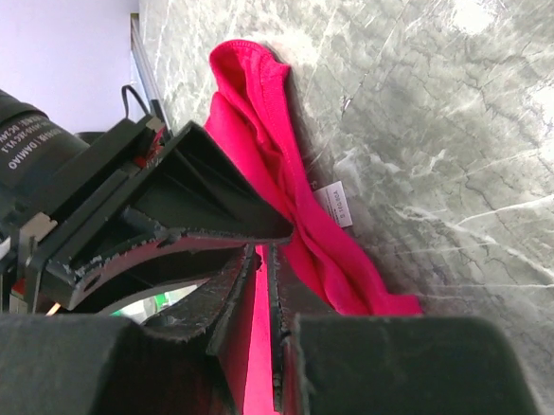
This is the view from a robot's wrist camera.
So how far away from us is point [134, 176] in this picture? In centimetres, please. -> 15.0
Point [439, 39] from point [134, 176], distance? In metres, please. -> 0.125
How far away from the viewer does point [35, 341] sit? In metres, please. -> 0.033
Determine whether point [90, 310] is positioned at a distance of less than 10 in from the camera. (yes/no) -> Yes
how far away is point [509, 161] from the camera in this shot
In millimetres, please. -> 117
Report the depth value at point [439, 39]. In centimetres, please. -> 13.0
